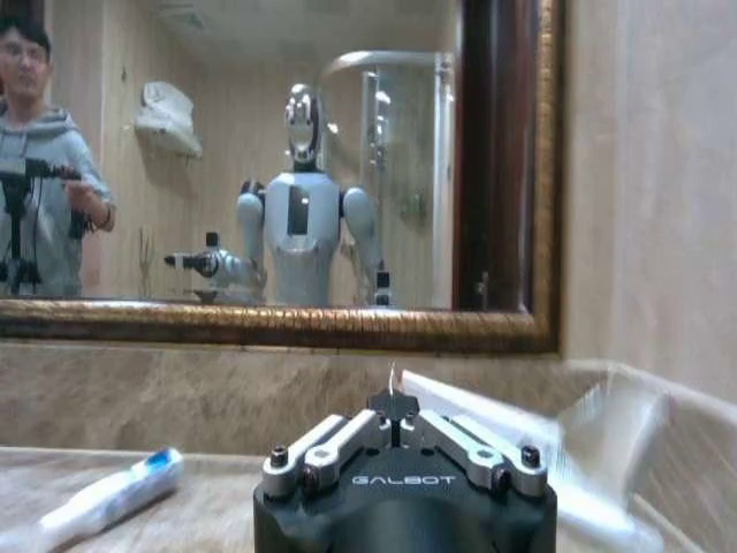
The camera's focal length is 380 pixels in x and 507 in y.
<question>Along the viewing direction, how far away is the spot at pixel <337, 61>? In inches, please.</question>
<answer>58.9 inches.</answer>
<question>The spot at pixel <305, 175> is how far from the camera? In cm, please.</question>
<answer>About 94.3 centimetres from the camera.</answer>
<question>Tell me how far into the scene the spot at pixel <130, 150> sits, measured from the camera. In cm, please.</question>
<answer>It's roughly 130.8 centimetres from the lens.</answer>
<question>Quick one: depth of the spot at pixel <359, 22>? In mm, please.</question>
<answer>Approximately 1488 millimetres.</answer>
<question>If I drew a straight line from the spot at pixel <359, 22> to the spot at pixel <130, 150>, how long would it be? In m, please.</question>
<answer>About 0.924 metres, straight-line.</answer>
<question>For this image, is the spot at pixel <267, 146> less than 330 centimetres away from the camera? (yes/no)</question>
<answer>Yes</answer>
